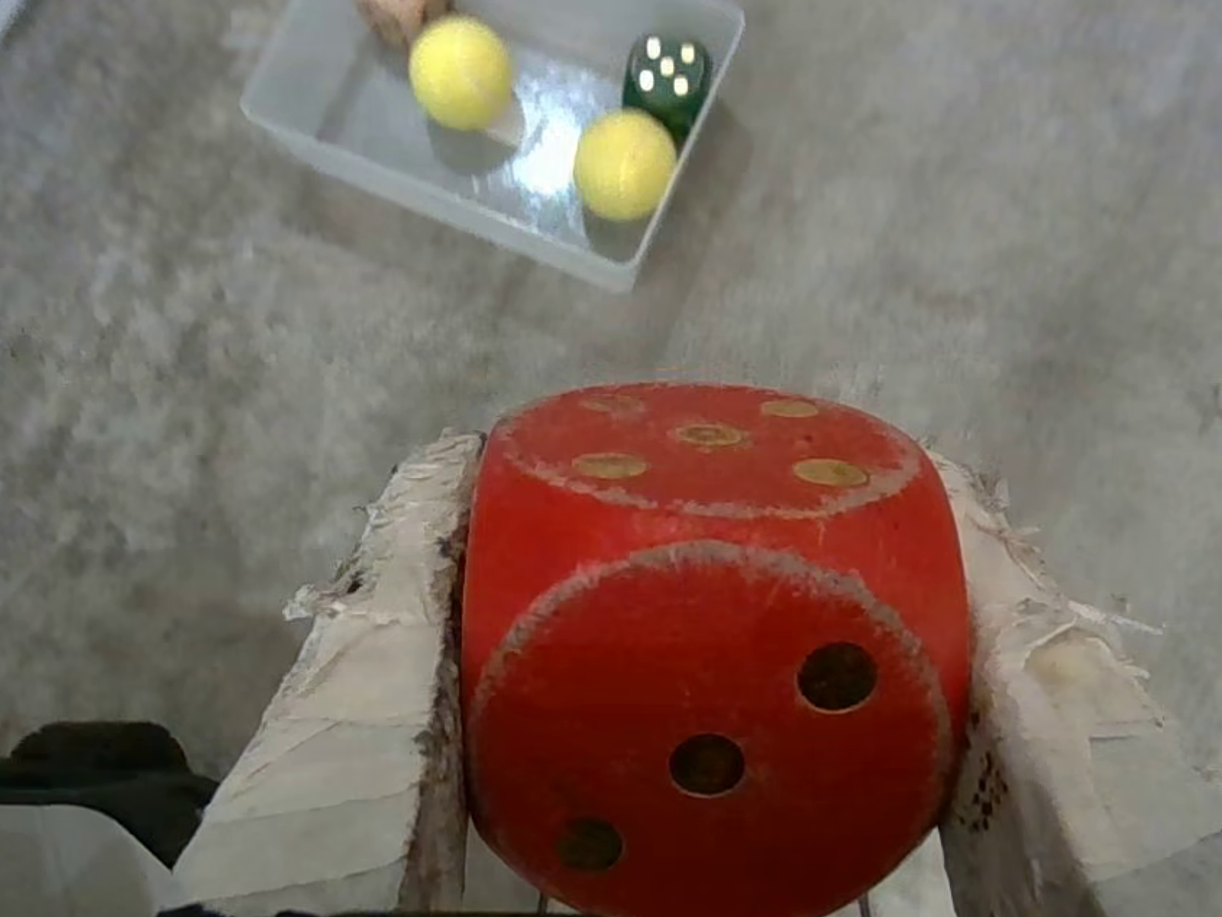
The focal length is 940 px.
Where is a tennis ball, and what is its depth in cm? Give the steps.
Position in the image: (462, 55)
Opposite edges: (410, 73), (511, 73)
Apparent size = 511 - 410 = 101 px
Real size ≈ 6.3 cm
Distance = focal length · real size / apparent size = 940 · 6.3 / 101 = 58.6 cm
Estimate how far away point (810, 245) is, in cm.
61.4
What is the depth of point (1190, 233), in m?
0.601
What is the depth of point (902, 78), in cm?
62.2
